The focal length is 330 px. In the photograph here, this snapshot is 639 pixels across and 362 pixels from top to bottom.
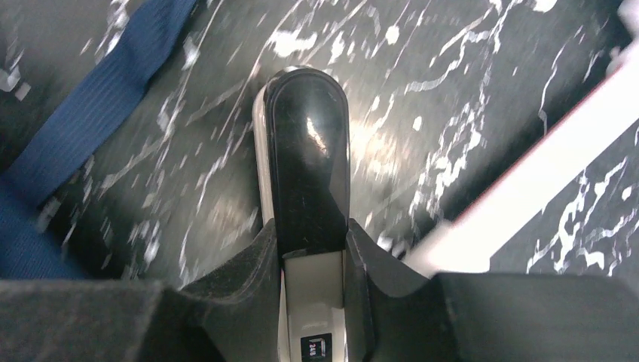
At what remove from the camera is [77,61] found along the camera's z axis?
0.150 metres

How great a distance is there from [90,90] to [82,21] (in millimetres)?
31

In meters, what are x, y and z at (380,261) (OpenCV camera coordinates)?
(0.017, 0.022, 0.093)

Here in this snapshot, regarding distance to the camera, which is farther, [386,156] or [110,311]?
[386,156]

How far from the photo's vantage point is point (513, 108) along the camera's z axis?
0.187m

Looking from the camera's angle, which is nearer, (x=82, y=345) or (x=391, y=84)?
(x=82, y=345)

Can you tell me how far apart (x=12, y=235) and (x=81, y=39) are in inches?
3.61

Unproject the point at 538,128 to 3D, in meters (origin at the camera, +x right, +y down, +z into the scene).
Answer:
(0.129, -0.033, 0.192)

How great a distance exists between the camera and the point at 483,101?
0.601 feet

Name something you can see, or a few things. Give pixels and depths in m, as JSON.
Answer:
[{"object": "blue bag strap", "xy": [99, 106], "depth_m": 0.155}, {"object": "white pipe", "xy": [542, 166], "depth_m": 0.168}]

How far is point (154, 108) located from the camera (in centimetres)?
15.9

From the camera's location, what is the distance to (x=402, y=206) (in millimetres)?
190

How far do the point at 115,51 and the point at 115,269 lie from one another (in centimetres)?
11.1

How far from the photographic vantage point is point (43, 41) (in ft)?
0.481

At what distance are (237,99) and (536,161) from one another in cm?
15.6

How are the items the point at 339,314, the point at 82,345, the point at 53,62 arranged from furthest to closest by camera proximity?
the point at 53,62
the point at 339,314
the point at 82,345

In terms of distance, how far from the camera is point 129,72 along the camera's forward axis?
0.504 feet

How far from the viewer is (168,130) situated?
16.3cm
